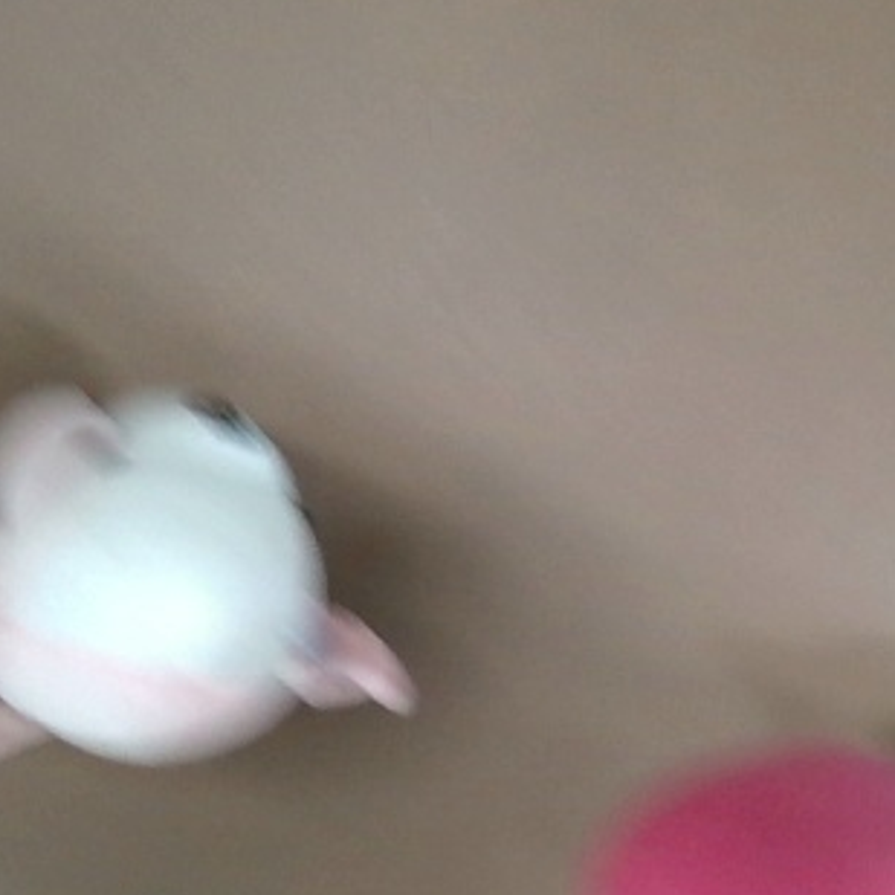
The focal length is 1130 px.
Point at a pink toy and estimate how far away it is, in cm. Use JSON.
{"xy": [128, 592], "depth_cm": 31.3}
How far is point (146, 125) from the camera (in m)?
0.413
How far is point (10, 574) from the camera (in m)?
0.314
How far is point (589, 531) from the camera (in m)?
0.580
